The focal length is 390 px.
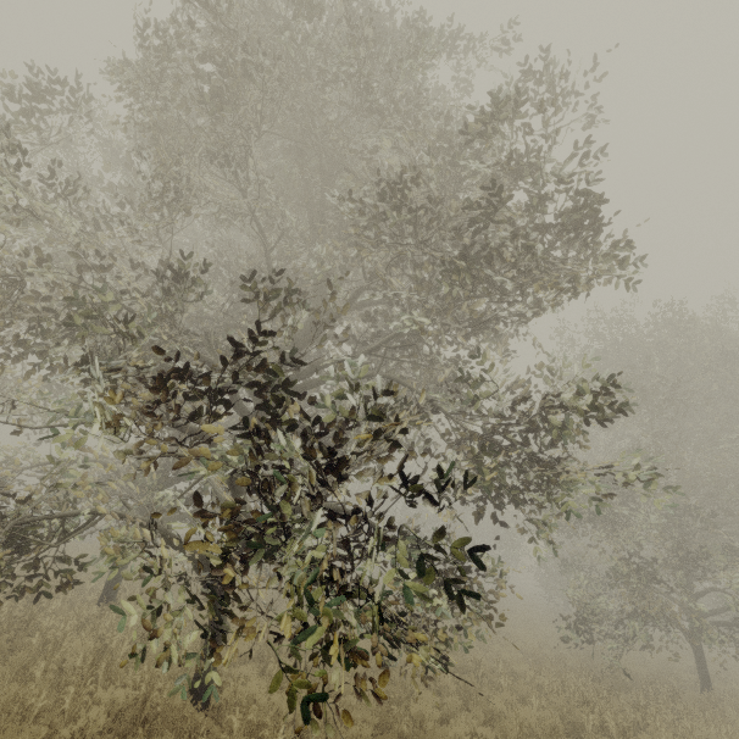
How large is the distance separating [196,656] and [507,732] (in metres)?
6.69

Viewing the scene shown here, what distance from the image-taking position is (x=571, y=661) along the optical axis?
14251mm

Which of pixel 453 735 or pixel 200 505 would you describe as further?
pixel 453 735

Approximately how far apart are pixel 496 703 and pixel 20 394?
11050 mm

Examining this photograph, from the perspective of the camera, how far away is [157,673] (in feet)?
21.8

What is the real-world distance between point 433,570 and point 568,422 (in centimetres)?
332

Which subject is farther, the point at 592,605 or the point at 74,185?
the point at 592,605

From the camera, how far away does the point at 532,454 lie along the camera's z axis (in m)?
6.81

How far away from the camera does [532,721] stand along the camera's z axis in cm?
812

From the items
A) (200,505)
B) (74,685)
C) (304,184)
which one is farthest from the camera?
(304,184)

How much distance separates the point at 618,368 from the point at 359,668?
16426 millimetres

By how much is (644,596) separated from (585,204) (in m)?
14.2

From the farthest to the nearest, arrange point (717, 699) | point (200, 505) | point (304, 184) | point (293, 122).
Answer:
1. point (717, 699)
2. point (304, 184)
3. point (293, 122)
4. point (200, 505)

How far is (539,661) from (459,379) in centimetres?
1320

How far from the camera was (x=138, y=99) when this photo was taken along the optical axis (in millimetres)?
8335

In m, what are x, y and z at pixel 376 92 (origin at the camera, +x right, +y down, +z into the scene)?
(0.13, -5.45, 7.63)

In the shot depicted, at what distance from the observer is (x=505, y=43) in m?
8.36

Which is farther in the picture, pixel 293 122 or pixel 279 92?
pixel 293 122

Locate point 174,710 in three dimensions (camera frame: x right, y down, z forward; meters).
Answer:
(-2.93, 5.12, 5.84)

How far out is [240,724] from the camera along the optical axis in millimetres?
5970

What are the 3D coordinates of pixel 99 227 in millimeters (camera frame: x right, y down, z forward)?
(-5943, -3124, 8444)

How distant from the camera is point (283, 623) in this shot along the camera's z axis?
249cm
